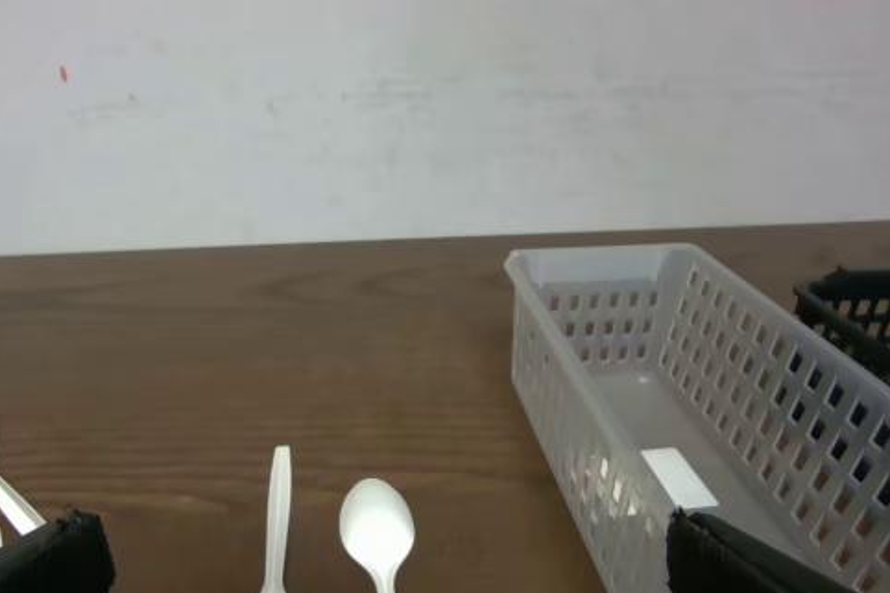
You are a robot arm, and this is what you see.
How far the fingers are from the white container at (665, 363)?
(A) 37.6 cm
(B) 55.9 cm
Answer: A
Right or left: which way to slide the gripper toward the black container at (887, 313)?
(A) right
(B) left
Answer: A
To get my fingers lined up with the white plastic spoon at (373, 514), which way and how far do I move sideways?
Answer: Left 0.4 cm.
Estimate how far from the lens the black container at (887, 313) is.
(A) 18.8 cm
(B) 9.4 cm
(C) 37.4 cm
Answer: C
